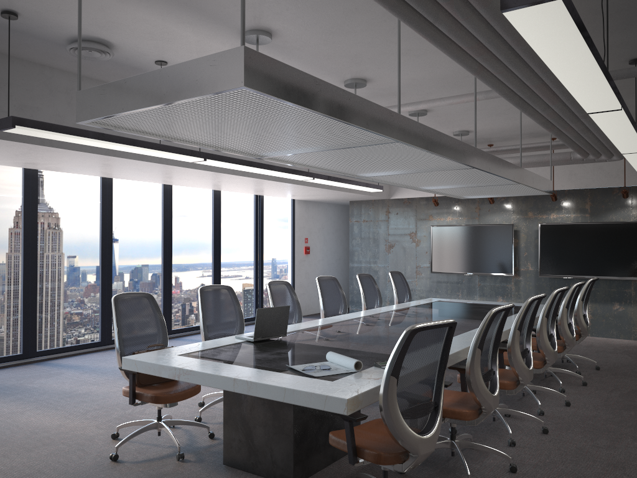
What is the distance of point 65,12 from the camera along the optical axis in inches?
168

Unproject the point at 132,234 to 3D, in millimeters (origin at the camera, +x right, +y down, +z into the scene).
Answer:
(-2918, -73, 8670)

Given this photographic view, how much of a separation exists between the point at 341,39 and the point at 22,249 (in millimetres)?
5124

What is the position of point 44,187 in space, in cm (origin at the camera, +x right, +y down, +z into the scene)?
(-373, -70, 751)

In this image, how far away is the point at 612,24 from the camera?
4.48m

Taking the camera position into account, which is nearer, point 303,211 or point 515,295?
point 515,295

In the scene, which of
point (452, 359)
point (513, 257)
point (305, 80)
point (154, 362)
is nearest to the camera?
point (305, 80)

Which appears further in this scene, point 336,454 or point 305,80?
point 336,454

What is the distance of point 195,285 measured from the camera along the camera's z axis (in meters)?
9.73

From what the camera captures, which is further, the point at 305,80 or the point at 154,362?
the point at 154,362

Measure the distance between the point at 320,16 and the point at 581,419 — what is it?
4134 millimetres

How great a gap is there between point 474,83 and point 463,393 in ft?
9.61

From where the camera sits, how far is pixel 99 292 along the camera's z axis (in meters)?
8.18

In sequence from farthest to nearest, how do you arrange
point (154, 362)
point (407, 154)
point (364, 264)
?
point (364, 264) > point (407, 154) > point (154, 362)

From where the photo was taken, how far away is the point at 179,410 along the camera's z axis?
17.0ft

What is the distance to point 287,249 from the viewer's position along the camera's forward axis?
38.8 feet

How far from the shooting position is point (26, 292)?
7.28 metres

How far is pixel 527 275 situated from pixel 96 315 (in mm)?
7339

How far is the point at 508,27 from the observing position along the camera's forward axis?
10.4ft

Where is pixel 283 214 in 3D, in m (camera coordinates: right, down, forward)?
(-0.73, -0.52, 11.72)

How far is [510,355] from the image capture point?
4386 millimetres

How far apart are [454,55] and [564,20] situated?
4.76 ft

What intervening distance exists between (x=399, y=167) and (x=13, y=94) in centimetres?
376
